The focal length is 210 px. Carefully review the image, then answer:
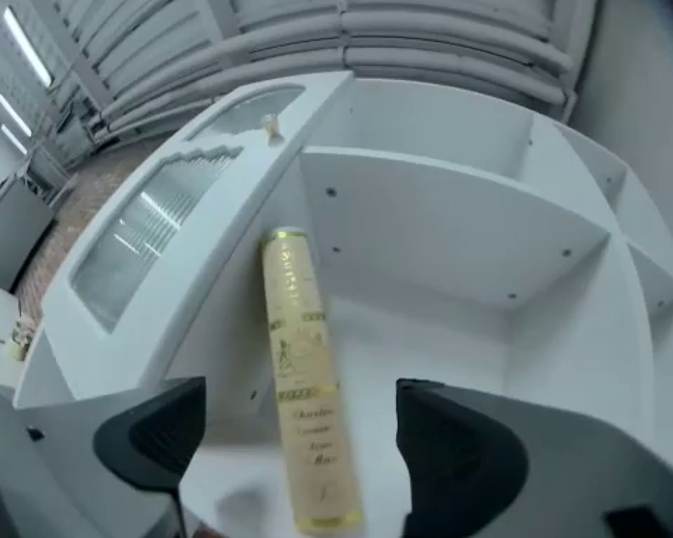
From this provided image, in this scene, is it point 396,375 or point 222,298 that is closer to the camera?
point 222,298

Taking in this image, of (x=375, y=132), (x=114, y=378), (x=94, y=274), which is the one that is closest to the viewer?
(x=114, y=378)

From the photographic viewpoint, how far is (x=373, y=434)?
272mm

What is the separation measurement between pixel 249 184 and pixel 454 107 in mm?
460

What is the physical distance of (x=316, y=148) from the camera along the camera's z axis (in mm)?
227

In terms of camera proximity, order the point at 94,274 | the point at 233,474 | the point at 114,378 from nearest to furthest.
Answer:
1. the point at 114,378
2. the point at 94,274
3. the point at 233,474

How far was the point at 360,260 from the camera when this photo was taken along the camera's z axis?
0.375 meters

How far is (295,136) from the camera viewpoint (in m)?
0.214

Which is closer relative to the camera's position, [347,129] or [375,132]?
[347,129]

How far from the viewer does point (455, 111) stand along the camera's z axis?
373mm

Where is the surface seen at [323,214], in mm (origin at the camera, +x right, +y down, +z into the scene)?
(-17, -79, 301)

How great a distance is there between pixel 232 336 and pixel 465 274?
33.8 cm

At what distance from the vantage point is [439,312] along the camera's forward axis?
36.5cm

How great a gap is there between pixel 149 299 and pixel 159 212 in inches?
5.17

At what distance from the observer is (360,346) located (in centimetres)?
34.1

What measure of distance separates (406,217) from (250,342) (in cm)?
23.6

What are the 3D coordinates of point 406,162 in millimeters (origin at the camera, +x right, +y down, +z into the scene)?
(74, -108, 207)

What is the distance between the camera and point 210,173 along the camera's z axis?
0.683 ft

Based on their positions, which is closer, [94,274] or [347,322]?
[94,274]

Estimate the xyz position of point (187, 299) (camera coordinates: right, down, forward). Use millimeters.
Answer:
(-99, 20, 119)

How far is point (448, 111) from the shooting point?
37.8cm

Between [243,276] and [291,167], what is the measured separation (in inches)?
5.06

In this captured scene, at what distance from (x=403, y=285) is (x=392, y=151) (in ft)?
1.092
